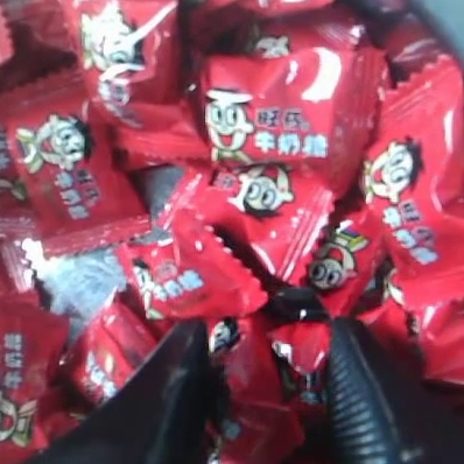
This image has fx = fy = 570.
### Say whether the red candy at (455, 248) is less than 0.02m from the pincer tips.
no

